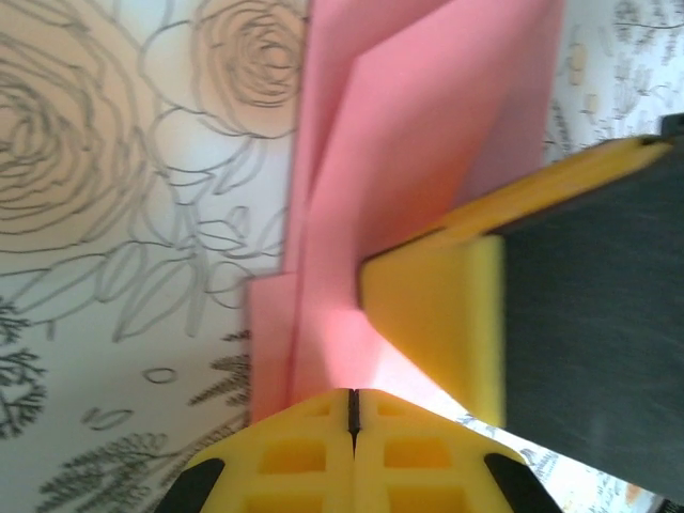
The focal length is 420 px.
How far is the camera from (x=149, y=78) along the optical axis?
67 mm

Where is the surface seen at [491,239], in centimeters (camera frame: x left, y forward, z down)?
(-2.3, 6.7, -0.3)

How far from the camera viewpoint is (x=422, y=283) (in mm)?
80

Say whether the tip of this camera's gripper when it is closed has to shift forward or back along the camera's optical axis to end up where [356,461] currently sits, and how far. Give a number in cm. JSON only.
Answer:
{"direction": "back", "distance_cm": 3.2}

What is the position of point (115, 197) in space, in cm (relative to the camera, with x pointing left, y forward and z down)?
(3.7, 6.7, -1.0)

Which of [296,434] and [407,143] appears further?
[407,143]

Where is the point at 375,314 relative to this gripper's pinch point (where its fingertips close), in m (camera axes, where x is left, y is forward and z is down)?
(-0.005, 0.002, -0.021)

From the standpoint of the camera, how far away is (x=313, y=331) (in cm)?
9.4

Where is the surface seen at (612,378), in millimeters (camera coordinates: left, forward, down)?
(-42, 65, 19)

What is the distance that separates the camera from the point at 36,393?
0.065 m

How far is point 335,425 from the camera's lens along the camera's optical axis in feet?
0.239

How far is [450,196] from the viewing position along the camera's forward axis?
0.114 m

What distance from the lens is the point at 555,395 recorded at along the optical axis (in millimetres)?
69

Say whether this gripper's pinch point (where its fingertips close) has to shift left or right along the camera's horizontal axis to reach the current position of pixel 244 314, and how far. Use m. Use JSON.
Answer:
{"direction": "left", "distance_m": 0.022}

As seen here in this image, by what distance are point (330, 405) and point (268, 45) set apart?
2.76 inches

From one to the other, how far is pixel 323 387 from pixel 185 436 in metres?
0.032

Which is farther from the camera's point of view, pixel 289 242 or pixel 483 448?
pixel 289 242

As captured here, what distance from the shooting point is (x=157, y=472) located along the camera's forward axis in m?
0.079

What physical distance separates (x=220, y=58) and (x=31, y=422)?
68 millimetres

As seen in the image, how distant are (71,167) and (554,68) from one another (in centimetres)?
14.1

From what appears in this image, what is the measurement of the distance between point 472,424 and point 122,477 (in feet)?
0.356

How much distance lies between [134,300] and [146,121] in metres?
0.030

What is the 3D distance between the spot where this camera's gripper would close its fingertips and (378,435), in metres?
0.025

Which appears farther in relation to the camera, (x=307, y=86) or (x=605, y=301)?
(x=307, y=86)

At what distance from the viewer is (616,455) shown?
0.068 m
